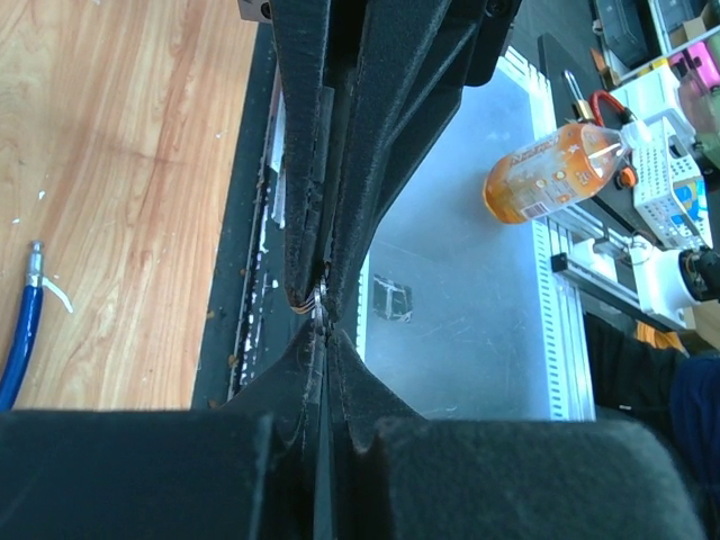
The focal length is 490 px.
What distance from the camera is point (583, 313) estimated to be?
83.8 cm

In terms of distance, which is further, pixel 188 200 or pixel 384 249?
pixel 384 249

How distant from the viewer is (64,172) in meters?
0.344

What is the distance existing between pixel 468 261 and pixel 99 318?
45.5 centimetres

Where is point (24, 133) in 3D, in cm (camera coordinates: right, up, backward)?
(-24.2, 9.9, -33.2)

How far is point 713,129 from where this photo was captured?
10.844ft

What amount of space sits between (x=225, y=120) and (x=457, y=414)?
0.396 metres

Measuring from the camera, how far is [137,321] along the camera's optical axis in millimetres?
350

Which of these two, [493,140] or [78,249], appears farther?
[493,140]

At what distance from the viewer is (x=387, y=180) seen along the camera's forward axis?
5.10 inches

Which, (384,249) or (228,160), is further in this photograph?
(384,249)

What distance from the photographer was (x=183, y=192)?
40.5 cm

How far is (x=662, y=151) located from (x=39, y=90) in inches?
51.82

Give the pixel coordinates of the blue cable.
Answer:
[16,338]

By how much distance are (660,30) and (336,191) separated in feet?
15.632

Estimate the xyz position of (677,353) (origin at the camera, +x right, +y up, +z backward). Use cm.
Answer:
(61.8, -16.4, -98.3)

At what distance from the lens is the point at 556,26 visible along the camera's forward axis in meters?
3.806

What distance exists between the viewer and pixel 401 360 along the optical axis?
0.516 metres
